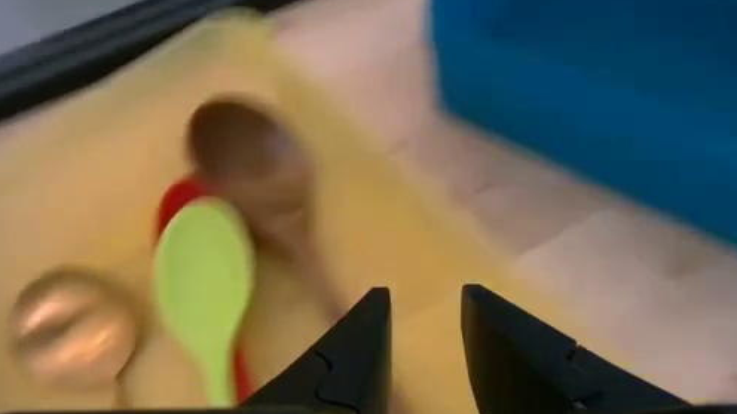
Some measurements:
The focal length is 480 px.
* **point (155, 190) depth from viewpoint:** 24.6 cm
* **point (456, 18) depth value:** 24.6 cm
* **3D dist point (381, 12) to point (566, 37):** 11.5 cm
* **point (566, 37) distance from lens:** 29.1 cm
* **point (381, 12) z-depth:** 30.3 cm
